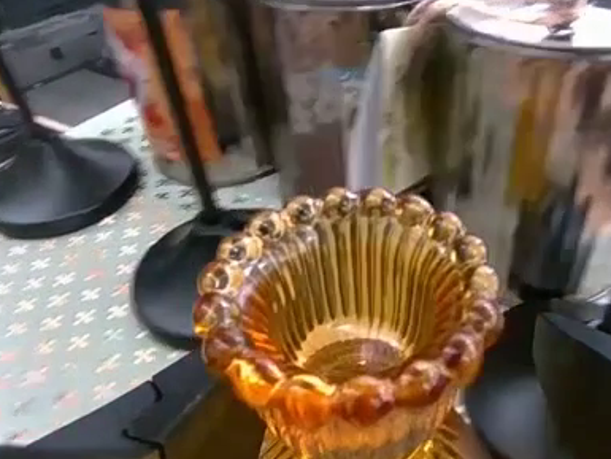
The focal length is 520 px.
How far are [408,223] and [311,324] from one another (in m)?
0.024

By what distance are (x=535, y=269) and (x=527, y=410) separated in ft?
0.150

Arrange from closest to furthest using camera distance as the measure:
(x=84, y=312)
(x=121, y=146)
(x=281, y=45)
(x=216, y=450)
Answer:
(x=216, y=450)
(x=281, y=45)
(x=84, y=312)
(x=121, y=146)

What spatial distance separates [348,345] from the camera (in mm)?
86

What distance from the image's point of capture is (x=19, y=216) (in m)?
0.232

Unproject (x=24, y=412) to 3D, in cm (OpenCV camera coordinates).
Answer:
(-8.5, 5.6, 16.7)

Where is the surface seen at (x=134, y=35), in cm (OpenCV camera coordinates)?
(-6.5, -7.5, 21.1)

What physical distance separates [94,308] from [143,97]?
9.2 centimetres

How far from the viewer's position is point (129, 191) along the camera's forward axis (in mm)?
252

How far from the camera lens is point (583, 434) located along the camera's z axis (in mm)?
81

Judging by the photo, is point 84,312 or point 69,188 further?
point 69,188

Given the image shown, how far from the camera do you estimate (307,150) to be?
19.4cm

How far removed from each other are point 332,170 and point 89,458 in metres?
0.156

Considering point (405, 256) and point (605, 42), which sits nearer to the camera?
point (405, 256)

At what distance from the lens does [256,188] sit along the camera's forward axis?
9.62 inches

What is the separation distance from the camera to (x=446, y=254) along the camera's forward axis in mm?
73

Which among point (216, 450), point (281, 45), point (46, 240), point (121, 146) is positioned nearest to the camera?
point (216, 450)

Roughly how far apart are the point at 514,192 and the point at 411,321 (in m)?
0.081

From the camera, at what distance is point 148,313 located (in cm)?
18.2

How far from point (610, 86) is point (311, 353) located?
9.5 centimetres

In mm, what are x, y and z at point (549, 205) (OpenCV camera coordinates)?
(70, -7, 139)

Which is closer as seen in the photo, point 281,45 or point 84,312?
point 281,45

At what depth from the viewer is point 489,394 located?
0.448ft
